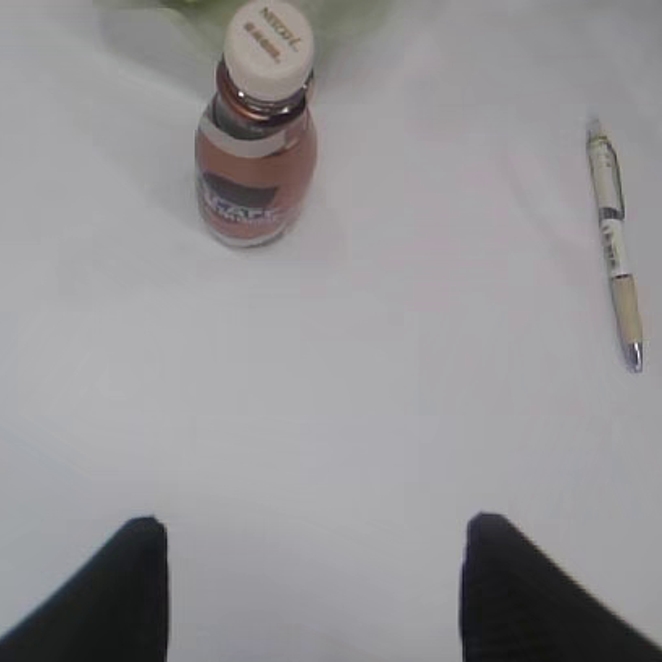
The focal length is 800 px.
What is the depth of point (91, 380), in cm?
42.2
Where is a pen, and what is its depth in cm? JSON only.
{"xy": [604, 169], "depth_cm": 46.9}
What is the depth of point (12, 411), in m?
0.41
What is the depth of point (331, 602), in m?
0.42
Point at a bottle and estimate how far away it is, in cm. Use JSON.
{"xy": [255, 137], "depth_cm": 32.4}
